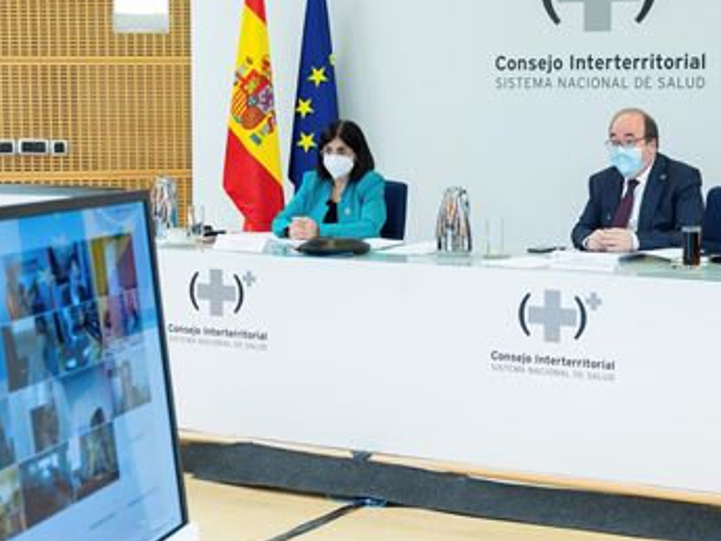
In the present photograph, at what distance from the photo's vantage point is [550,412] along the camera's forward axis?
5.14 metres

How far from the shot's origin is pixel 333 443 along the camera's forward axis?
5.60 meters

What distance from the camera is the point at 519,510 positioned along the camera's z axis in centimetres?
526

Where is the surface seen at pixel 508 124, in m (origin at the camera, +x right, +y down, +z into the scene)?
(0.71, -0.70, 7.39)

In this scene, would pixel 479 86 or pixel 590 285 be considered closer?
pixel 590 285

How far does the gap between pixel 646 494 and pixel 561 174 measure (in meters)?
2.61

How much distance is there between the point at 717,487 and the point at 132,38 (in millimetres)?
5042

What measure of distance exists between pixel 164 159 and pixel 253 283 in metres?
3.45

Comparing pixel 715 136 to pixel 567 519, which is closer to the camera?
pixel 567 519

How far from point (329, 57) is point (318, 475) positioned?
9.04 feet

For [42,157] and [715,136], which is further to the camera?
[42,157]

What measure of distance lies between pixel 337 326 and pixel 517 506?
900 mm

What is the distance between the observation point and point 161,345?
1.88m

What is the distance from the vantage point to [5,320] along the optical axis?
152 centimetres

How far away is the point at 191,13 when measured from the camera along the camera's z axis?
28.0 ft

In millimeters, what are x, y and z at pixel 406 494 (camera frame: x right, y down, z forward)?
(162, 786, 5434)

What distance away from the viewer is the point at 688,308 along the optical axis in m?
4.82

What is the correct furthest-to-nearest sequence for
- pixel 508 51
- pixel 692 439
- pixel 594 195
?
pixel 508 51 > pixel 594 195 > pixel 692 439

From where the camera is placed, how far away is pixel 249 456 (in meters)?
5.75

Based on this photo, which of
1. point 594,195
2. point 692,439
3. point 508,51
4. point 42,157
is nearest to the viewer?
point 692,439

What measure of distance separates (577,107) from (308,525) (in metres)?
2.84

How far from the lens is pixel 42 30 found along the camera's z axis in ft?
28.7

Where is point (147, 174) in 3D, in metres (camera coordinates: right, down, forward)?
(-1.23, -0.55, 8.97)
